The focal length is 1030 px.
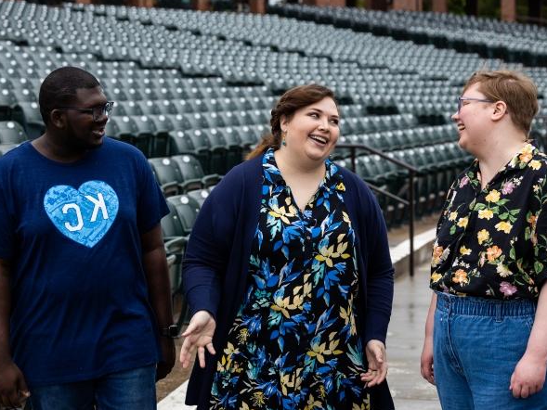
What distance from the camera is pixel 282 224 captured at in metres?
3.49

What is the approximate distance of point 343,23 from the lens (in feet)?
135

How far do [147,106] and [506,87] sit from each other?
1247 centimetres

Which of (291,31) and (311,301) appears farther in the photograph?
(291,31)

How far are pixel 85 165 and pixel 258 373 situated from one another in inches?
35.5

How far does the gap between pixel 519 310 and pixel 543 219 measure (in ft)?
1.01

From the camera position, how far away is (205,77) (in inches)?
888

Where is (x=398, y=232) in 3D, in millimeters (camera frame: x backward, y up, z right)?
(-13187, -353, 1613)

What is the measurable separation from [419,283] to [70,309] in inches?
279

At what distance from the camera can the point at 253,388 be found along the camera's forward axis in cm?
347

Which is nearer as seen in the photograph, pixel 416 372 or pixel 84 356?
pixel 84 356

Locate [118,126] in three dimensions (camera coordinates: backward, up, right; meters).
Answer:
(-13.44, 1.02, -2.02)

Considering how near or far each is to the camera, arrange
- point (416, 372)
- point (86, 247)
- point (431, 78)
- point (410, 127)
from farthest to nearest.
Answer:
point (431, 78), point (410, 127), point (416, 372), point (86, 247)

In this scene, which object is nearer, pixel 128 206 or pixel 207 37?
pixel 128 206

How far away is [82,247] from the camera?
3284 millimetres

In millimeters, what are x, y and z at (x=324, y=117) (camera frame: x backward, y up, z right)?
(-3544, 303, 177)

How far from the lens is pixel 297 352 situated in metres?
3.45

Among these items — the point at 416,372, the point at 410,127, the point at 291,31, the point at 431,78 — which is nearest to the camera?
the point at 416,372

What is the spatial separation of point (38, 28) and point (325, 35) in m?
13.5

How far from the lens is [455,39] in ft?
129

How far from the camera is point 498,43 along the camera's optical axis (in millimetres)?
39968

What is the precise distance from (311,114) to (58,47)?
66.5 ft

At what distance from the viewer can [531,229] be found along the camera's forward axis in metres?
3.30
